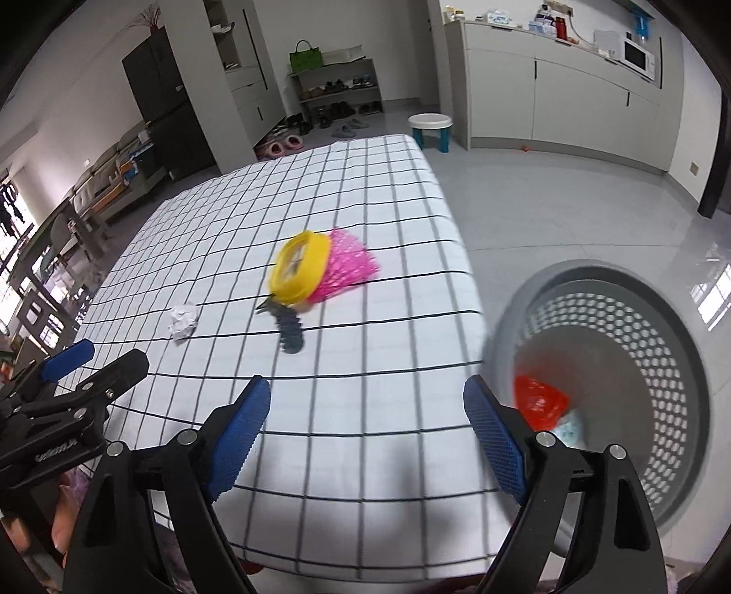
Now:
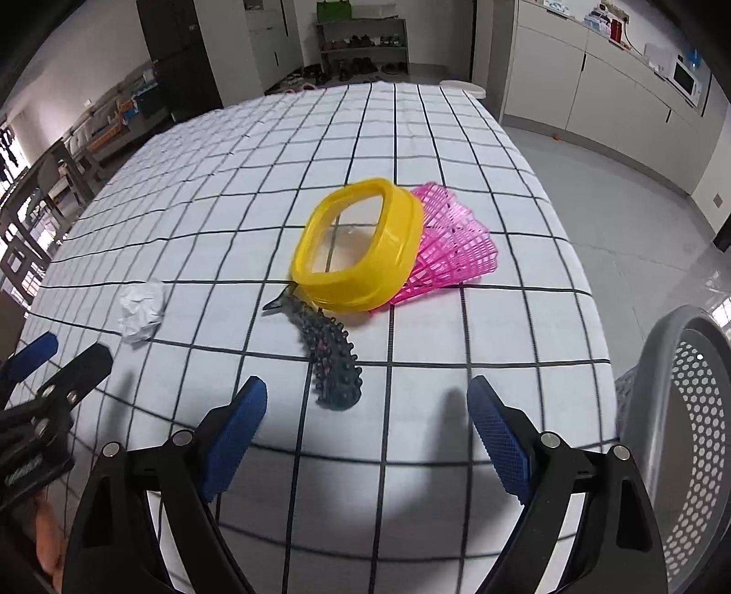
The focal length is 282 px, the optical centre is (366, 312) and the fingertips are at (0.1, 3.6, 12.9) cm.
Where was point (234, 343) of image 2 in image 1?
[240, 330]
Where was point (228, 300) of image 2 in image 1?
[236, 309]
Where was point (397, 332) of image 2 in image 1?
[326, 311]
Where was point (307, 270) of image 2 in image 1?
[276, 286]
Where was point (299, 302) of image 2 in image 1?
[276, 304]
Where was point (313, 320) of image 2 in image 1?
[280, 310]
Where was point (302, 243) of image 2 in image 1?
[274, 273]
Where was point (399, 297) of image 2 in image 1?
[323, 293]
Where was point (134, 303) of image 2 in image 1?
[179, 315]
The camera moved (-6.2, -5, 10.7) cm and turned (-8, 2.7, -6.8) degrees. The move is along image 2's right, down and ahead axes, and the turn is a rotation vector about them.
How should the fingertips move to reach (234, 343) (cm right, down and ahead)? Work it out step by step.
In image 1: (240, 330)
Lens distortion: small
With the camera's turn undone = (240, 330) rotated by (8, -2.7, 6.8) degrees = (224, 274)
Disparity in y = 274 - 343 = -69 px
Pixels from centre = 274 - 312 = -38 px
Depth = (focal length * move down - pixels from centre * move ahead) / disparity = (282 * (-5) - (-38) * 10.7) / (-69) = (-1410 - (-406.6)) / (-69) = -1003.4 / (-69) = 14.5 cm
Right of the camera ≈ -7.4 cm
Down from the camera ≈ 1.8 cm
Offset = (right, down, depth) - fingertips = (-7.4, 1.8, 14.5) - (0.1, 3.6, 12.9) = (-7.5, -1.8, 1.6) cm
Would the fingertips close on that exact spot? no
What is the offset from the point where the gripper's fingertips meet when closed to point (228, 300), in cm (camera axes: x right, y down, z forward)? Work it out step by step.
In image 1: (236, 309)
Lens distortion: small
With the camera's turn undone = (236, 309) rotated by (8, -2.7, 6.8) degrees = (221, 252)
Disparity in y = 252 - 300 = -48 px
Pixels from centre = 252 - 312 = -60 px
Depth = (focal length * move down - pixels from centre * move ahead) / disparity = (282 * (-5) - (-60) * 10.7) / (-48) = (-1410 - (-642)) / (-48) = -768 / (-48) = 16.0 cm
Right of the camera ≈ -8.6 cm
Down from the camera ≈ -0.7 cm
Offset = (right, down, depth) - fingertips = (-8.6, -0.7, 16.0) - (0.1, 3.6, 12.9) = (-8.7, -4.3, 3.1) cm
Would the fingertips close on that exact spot? no
